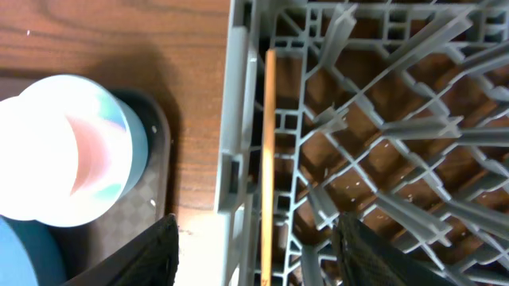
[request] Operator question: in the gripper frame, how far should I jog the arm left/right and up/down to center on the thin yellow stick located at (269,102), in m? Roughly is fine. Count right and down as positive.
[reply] 0.01, -0.03
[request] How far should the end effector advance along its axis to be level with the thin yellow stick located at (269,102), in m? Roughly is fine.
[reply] 0.07
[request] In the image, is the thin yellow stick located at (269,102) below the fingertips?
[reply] No
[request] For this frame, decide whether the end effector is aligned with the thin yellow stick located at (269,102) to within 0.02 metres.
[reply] No
